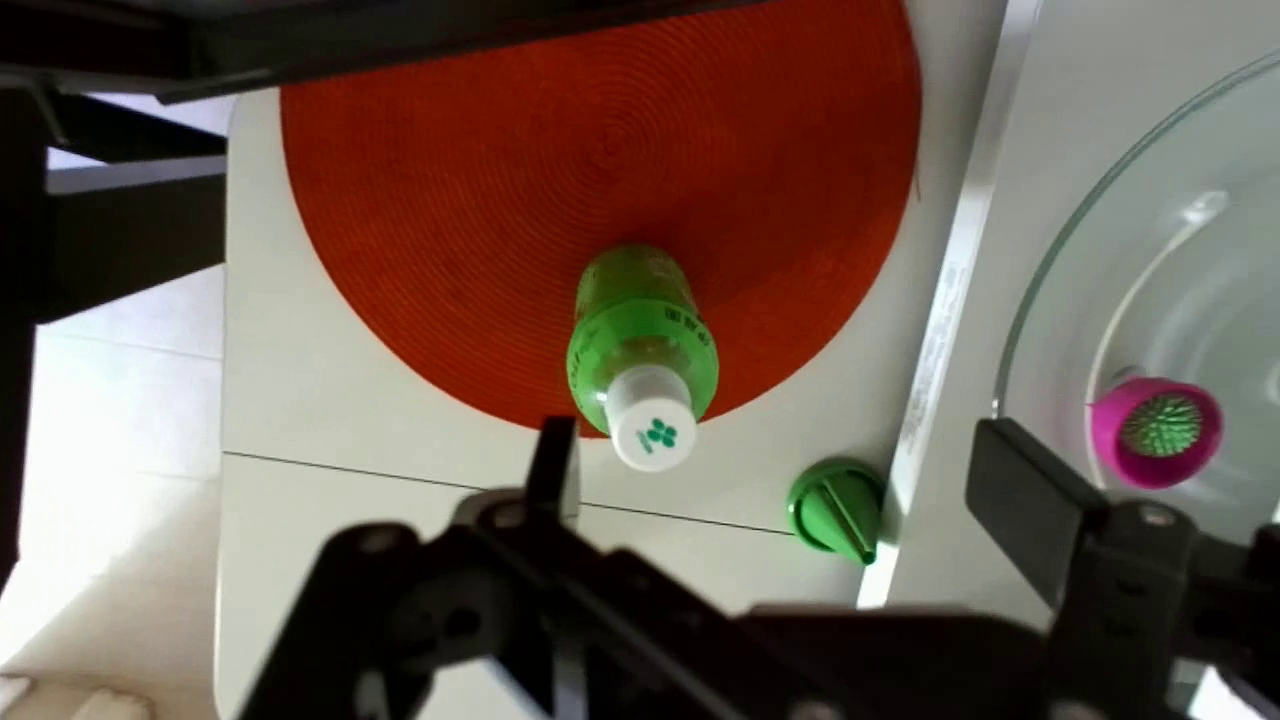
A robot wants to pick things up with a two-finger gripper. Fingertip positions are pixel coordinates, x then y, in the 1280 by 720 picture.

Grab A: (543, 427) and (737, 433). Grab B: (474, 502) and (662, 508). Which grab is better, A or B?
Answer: A

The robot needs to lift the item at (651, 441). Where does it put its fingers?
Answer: [[541, 403], [748, 388]]

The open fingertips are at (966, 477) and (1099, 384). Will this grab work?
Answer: No

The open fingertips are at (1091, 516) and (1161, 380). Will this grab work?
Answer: No

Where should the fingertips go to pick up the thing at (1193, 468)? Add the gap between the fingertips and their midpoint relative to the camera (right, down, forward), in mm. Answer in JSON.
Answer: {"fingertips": [[1082, 471], [1187, 357]], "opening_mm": 82, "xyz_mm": [274, 30, 411]}

